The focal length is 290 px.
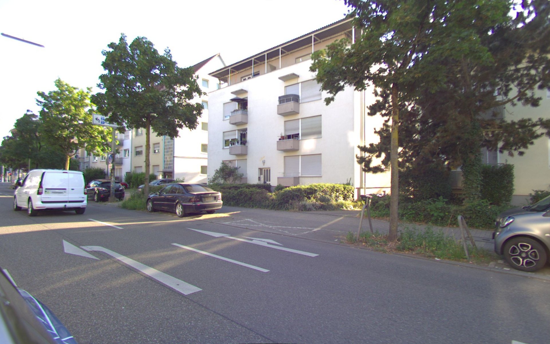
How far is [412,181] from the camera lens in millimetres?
13989

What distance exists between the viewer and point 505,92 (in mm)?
11594

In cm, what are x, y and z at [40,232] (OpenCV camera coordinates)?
(-610, 158, 757)

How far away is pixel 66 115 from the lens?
25144 millimetres

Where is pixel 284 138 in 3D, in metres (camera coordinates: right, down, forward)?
(1.08, -2.57, 22.82)

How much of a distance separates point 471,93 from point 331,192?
28.9ft

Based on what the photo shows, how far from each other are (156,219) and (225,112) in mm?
19286

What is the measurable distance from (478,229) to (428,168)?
12.0 ft

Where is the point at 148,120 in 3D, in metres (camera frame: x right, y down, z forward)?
(-6.65, -2.68, 15.51)

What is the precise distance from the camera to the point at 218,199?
12.1 metres

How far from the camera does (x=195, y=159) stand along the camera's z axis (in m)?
35.5

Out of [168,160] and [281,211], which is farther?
[168,160]

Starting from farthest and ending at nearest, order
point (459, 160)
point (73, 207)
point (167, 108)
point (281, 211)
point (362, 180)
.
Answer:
1. point (362, 180)
2. point (167, 108)
3. point (281, 211)
4. point (73, 207)
5. point (459, 160)

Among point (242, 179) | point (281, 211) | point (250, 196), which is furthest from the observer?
point (242, 179)

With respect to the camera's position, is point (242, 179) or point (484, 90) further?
point (242, 179)

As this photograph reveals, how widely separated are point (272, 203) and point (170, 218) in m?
4.98

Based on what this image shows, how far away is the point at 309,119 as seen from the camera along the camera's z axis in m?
21.8

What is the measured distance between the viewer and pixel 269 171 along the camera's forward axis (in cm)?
2450

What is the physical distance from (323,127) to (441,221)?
40.9 feet

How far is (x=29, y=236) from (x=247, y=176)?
19.3 m

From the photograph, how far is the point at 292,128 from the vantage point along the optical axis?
2290 centimetres

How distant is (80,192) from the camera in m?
10.9

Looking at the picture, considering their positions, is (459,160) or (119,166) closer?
(459,160)
